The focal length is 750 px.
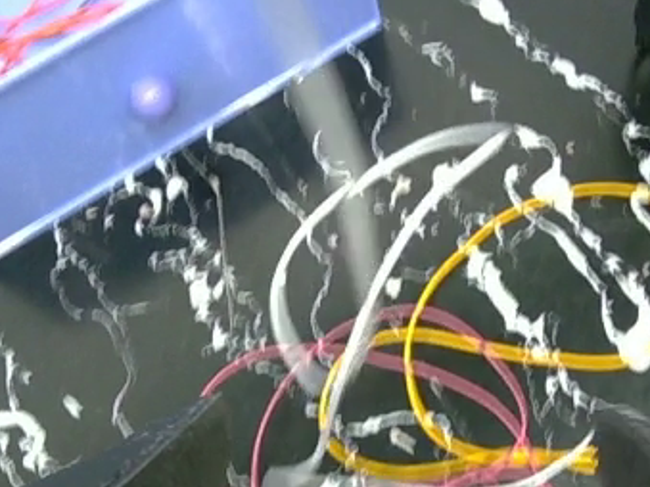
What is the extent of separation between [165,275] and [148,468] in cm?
24.1

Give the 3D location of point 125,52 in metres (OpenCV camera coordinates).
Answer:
(-0.078, -0.075, 0.322)

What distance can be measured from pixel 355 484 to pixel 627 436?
177 millimetres

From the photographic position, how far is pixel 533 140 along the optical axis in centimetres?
32.8

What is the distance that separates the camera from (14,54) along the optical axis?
419 millimetres

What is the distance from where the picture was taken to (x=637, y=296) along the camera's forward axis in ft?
0.929

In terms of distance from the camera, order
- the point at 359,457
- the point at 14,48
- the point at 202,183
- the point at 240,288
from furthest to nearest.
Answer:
the point at 14,48 > the point at 202,183 > the point at 240,288 > the point at 359,457

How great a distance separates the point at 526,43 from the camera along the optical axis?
35.4cm

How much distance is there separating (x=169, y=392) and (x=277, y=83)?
156 millimetres

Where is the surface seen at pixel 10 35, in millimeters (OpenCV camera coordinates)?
(-162, -107, 427)

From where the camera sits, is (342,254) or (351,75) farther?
(351,75)

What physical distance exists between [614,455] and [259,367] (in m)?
0.210

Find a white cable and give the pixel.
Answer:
[307,217]

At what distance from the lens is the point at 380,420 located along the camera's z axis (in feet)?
0.937

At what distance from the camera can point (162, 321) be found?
331 mm

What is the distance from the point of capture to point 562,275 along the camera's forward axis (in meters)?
0.295

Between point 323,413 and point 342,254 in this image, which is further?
point 342,254

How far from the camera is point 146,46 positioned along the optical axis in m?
0.326
